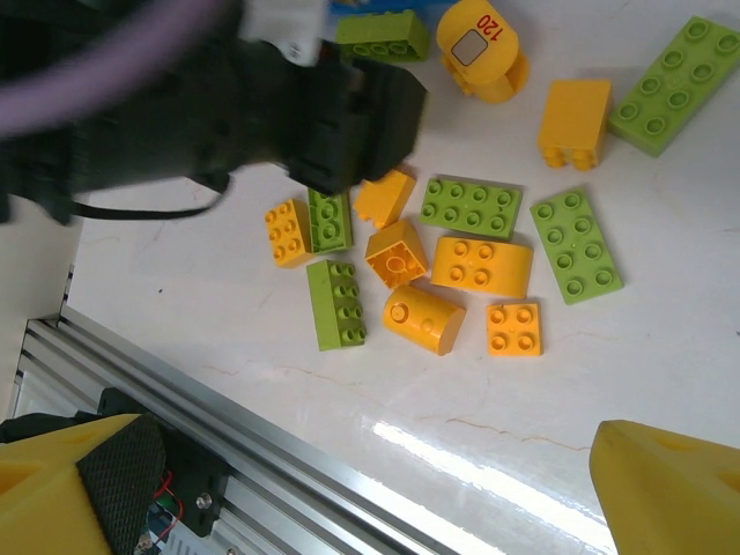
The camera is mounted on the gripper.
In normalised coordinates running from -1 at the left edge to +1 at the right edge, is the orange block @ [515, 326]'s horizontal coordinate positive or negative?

positive

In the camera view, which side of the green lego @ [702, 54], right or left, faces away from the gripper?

right

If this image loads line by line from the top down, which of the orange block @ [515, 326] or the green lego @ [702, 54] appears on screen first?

the green lego

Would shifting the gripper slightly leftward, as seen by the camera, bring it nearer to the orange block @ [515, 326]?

no

